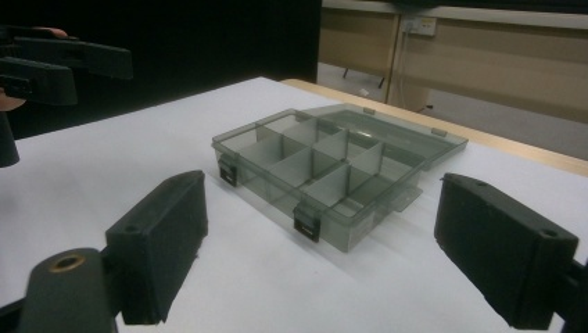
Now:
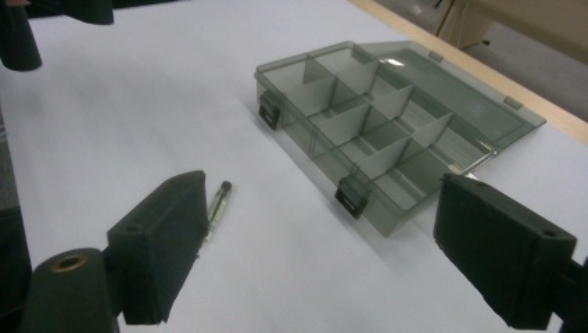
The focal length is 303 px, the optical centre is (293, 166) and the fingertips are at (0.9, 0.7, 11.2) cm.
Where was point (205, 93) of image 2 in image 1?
[170, 170]
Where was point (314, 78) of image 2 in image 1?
[262, 138]
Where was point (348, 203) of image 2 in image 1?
[306, 230]
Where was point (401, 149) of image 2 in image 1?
[345, 177]
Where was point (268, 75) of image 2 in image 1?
[224, 143]
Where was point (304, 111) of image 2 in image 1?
[256, 163]
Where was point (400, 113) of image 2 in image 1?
[344, 155]
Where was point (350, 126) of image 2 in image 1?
[300, 170]
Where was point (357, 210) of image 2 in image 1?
[314, 234]
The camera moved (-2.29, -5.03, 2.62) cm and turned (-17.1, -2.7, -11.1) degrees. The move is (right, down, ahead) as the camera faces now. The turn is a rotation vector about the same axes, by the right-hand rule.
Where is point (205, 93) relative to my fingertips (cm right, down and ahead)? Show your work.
Same point in image 1: (170, 170)
Lens distortion: small
Without the rotation = (170, 170) rotated by (17.1, 2.7, 11.1) degrees = (191, 55)
Parallax in y = 55 − 93 = -38 px
Pixels from centre = 55 − 166 = -111 px
Depth = (focal length × move down − pixels from centre × move ahead) / parallax = (303 × (-5.03) − (-111) × 2.62) / (-38) = (-1524.09 − (-290.82)) / (-38) = -1233.27 / (-38) = 32.5 cm
Right of the camera = (x − centre x) × depth / focal length = (205 − 293) × 32.5 / 303 = -9.4 cm
Down from the camera = (y − centre y) × depth / focal length = (93 − 166) × 32.5 / 303 = -7.8 cm
Offset = (right, down, depth) − fingertips = (-9.4, -7.8, 32.5) − (0.9, 0.7, 11.2) = (-10.3, -8.5, 21.3) cm
Is that point where the fingertips would close? no
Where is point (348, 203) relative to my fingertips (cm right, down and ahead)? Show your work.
Same point in image 1: (306, 230)
Lens distortion: small
Without the rotation = (306, 230) rotated by (17.1, 2.7, 11.1) degrees = (316, 142)
Parallax in y = 142 − 203 = -61 px
Pixels from centre = 142 − 166 = -24 px
Depth = (focal length × move down − pixels from centre × move ahead) / parallax = (303 × (-5.03) − (-24) × 2.62) / (-61) = (-1524.09 − (-62.88)) / (-61) = -1461.21 / (-61) = 24.0 cm
Right of the camera = (x − centre x) × depth / focal length = (348 − 293) × 24.0 / 303 = 4.4 cm
Down from the camera = (y − centre y) × depth / focal length = (203 − 166) × 24.0 / 303 = 2.9 cm
Offset = (right, down, depth) − fingertips = (4.4, 2.9, 24.0) − (0.9, 0.7, 11.2) = (3.5, 2.2, 12.8) cm
Is that point where the fingertips would close? no
